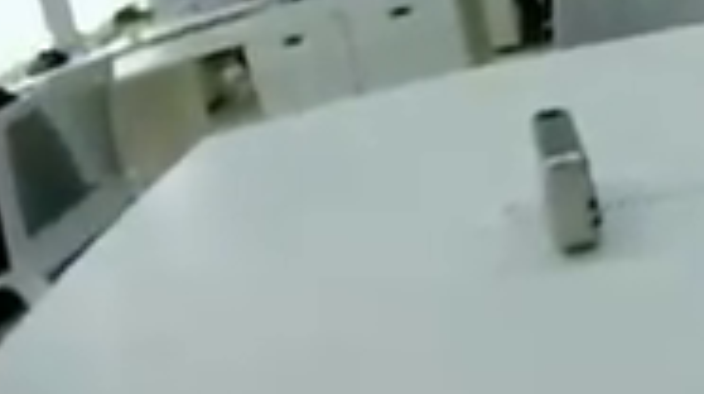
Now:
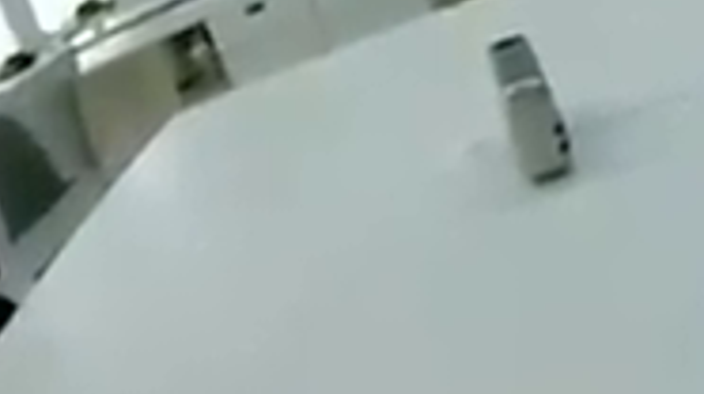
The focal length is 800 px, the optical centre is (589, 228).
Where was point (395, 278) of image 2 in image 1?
[419, 332]
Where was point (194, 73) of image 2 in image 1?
[225, 95]
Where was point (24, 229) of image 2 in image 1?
[41, 225]
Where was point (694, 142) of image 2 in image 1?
out of view
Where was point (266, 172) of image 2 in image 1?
[295, 208]
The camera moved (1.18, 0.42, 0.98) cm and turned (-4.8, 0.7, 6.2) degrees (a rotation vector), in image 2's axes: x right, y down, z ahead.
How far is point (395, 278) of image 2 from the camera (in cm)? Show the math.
In image 1: (419, 332)
Lens distortion: small
Without the rotation = (419, 332) rotated by (4.8, -0.7, -6.2) degrees = (419, 283)
Shift in x = 419 − 395 = 24 px
Pixels from centre = 419 − 589 = -170 px
Depth = (focal length × move right − pixels from centre × move ahead) / shift = (800 × 1.18 − (-170) × 0.98) / 24 = (944 − (-166.6)) / 24 = 1110.6 / 24 = 46.3 cm
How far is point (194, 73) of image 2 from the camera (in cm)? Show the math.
In image 1: (225, 95)
Lens distortion: too large to triangulate
Depth by eye ≈ 340.4 cm
